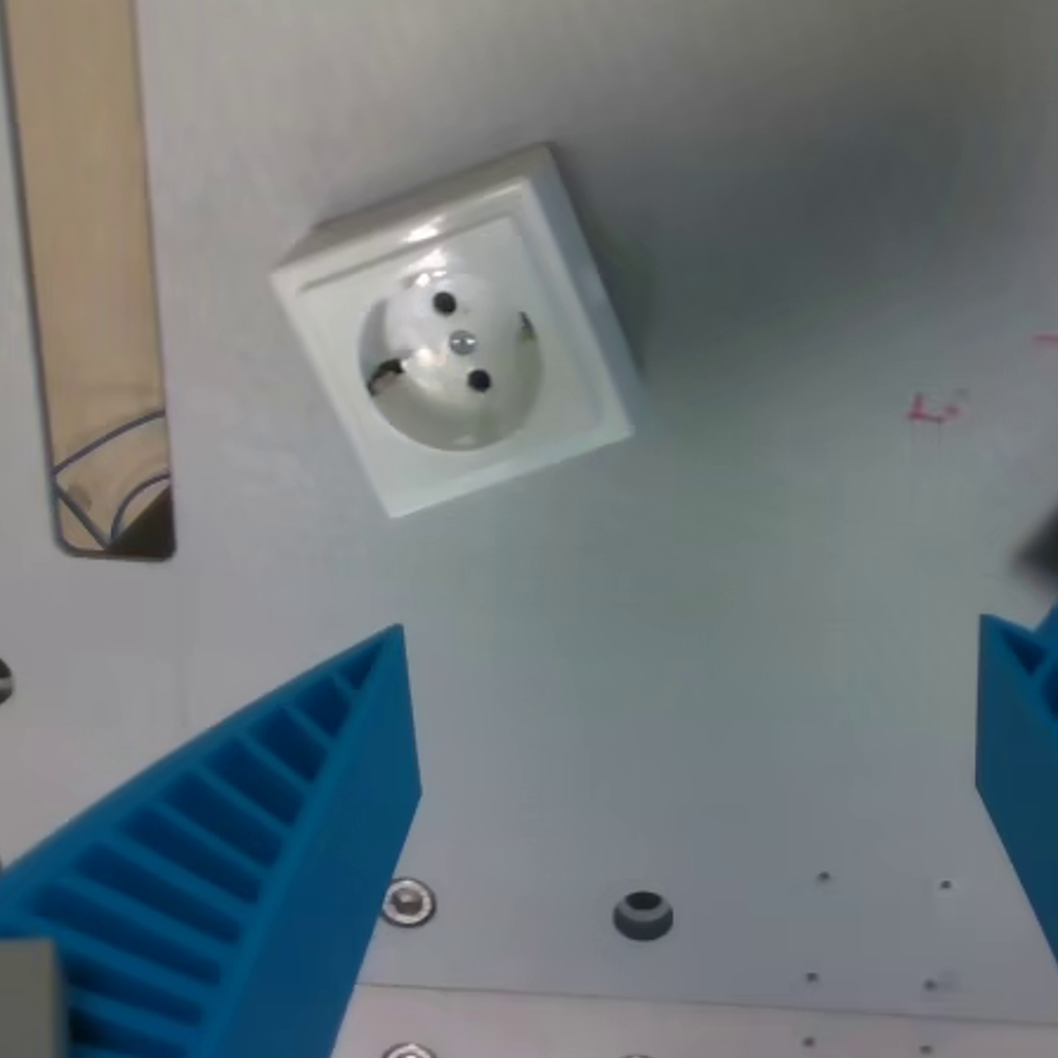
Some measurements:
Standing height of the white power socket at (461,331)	2 inches
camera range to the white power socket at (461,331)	13 inches
